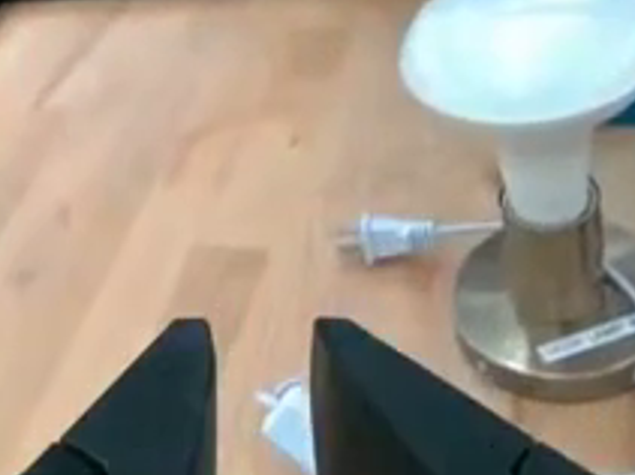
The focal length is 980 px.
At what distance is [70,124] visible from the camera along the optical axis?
0.685 m

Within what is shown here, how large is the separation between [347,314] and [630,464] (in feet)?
0.491

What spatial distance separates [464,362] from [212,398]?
1.302 feet

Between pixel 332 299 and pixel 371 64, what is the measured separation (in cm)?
20.6

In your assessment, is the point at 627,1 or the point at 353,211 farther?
the point at 353,211

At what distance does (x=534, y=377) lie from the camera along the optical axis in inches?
17.57

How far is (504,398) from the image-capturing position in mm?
458

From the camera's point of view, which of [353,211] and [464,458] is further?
[353,211]

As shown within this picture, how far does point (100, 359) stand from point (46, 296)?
0.068m

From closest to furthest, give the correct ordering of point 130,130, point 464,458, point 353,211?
point 464,458
point 353,211
point 130,130

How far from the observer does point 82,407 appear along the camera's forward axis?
49.8 centimetres

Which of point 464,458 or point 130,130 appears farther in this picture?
point 130,130

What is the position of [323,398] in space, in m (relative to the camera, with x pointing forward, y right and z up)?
(0.100, 0.000, -0.016)

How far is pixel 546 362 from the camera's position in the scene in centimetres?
44.8

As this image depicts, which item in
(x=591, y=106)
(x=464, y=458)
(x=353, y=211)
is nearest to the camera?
(x=464, y=458)

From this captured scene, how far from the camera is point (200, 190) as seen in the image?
603mm

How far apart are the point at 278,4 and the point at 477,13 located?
1.293ft

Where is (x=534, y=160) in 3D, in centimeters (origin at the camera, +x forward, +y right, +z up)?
(38.4, 8.0, 3.0)

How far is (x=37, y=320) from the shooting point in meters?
0.549

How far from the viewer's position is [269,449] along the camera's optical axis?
46.0 cm

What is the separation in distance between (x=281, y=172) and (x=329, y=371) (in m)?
0.506

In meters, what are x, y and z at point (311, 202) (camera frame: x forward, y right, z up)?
(0.573, -0.006, 0.021)

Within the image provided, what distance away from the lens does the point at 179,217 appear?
588 millimetres
